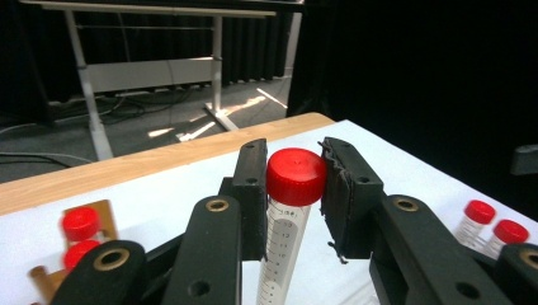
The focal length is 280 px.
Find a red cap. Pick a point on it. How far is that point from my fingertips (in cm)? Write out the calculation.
Where the fingertips would meet: pixel (292, 170), depth ≈ 11.4 cm
Red cap: pixel (296, 167), depth ≈ 8.7 cm
Ahead = object depth - fingertip depth = 8.7 - 11.4 = -2.7 cm
Right of the fingertips ≈ -0.1 cm
Down from the fingertips ≈ -0.3 cm
Distance = √(ahead² + right² + down²) = √((-2.7)² + (-0.1)² + (-0.3)²) = 2.7 cm
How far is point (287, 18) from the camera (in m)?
2.411
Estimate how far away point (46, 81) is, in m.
1.726
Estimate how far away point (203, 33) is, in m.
2.042
